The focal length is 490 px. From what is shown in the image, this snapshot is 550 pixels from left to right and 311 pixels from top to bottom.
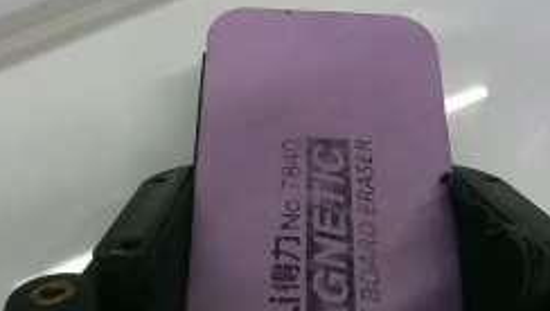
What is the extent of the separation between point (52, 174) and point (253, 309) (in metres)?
0.080

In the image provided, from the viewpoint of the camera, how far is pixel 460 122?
13.3cm

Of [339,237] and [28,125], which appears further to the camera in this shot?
[28,125]

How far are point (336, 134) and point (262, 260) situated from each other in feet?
0.091

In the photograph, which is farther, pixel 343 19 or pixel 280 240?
pixel 343 19

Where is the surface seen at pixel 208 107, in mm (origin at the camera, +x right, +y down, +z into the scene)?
(-13, -9, 93)

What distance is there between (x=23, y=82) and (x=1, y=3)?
1.56 inches

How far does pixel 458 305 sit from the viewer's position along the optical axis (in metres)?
0.080

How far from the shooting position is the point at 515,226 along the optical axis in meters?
0.069

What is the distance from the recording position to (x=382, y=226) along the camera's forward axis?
0.084 metres

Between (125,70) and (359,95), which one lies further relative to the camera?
(125,70)

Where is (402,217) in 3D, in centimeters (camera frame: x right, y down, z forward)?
(2.2, 1.1, 8.5)

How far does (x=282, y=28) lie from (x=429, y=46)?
0.030 m

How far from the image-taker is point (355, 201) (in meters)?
0.086

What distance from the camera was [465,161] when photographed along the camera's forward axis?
12.8 centimetres

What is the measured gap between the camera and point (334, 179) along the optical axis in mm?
88

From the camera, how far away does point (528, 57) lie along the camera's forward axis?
141mm

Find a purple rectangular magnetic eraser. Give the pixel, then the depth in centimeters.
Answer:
(325, 244), 8.2 centimeters
